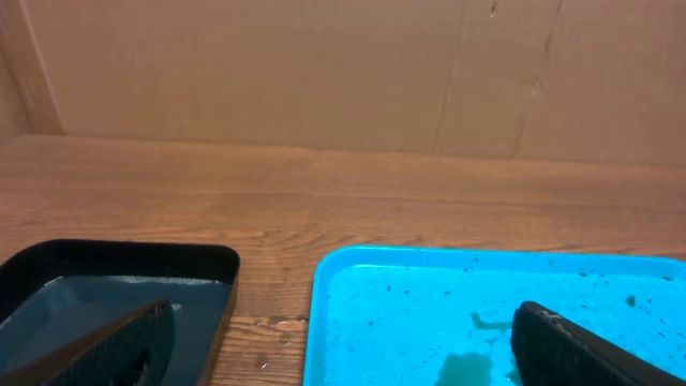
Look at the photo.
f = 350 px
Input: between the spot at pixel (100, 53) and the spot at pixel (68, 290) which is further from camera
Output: The spot at pixel (100, 53).
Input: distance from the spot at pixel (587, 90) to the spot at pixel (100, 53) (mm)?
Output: 776 mm.
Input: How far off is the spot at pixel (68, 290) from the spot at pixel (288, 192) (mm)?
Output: 254 mm.
